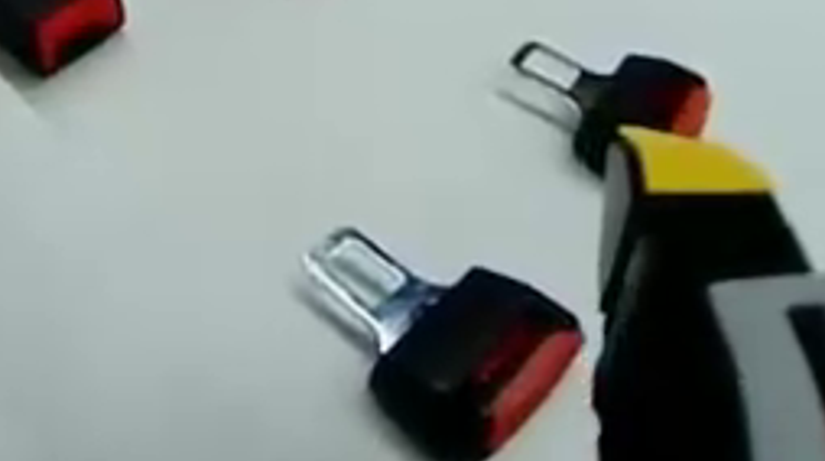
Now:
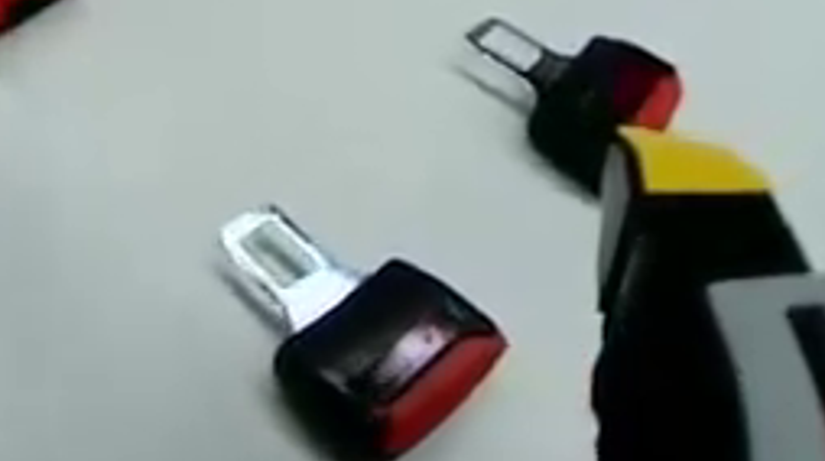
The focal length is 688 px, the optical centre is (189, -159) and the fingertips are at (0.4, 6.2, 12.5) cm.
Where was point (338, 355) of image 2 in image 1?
[436, 361]
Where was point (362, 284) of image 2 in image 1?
[445, 295]
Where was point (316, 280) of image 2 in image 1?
[399, 295]
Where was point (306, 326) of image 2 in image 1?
[398, 337]
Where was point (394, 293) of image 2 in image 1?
[484, 301]
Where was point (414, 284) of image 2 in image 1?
[503, 291]
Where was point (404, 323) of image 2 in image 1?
[498, 328]
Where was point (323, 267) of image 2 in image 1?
[403, 282]
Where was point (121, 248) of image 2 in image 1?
[197, 276]
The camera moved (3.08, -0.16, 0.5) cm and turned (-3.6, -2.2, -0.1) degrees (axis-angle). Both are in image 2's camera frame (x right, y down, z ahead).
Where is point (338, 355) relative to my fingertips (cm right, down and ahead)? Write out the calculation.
In image 1: (436, 361)
Lens distortion: too large to triangulate
Depth by eye ≈ 12.6 cm
Right of the camera ≈ 3.5 cm
Down from the camera ≈ 12.1 cm
From the fingertips = (right, down, depth) − fingertips = (3.5, 12.1, 12.6) − (0.4, 6.2, 12.5) = (3.1, 5.9, 0.1) cm
Would the fingertips close on that exact spot? no
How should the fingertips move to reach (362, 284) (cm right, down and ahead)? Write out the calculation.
In image 1: (445, 295)
Lens distortion: too large to triangulate
Depth by eye ≈ 14.6 cm
Right of the camera ≈ 4.4 cm
Down from the camera ≈ 11.4 cm
From the fingertips = (right, down, depth) − fingertips = (4.4, 11.4, 14.6) − (0.4, 6.2, 12.5) = (4.0, 5.2, 2.1) cm
Would the fingertips close on that exact spot? no
